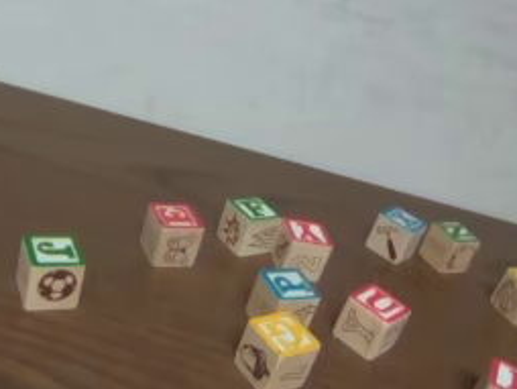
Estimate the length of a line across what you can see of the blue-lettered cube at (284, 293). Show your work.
Physical size ≈ 3.9 cm
Endpoints: (253, 289), (320, 299)
Apparent size = √((320 − 253)² + (299 − 289)²) = 68 px
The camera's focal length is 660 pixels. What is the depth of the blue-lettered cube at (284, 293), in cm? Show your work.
Distance = focal length × physical size / apparent size = 660 × 3.9 / 68 = 37.9 cm
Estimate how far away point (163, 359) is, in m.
0.36
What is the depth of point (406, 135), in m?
0.61
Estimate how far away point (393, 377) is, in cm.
39.2
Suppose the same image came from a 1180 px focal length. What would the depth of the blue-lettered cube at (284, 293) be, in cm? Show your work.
Distance = focal length × physical size / apparent size = 1180 × 3.9 / 68 = 67.7 cm
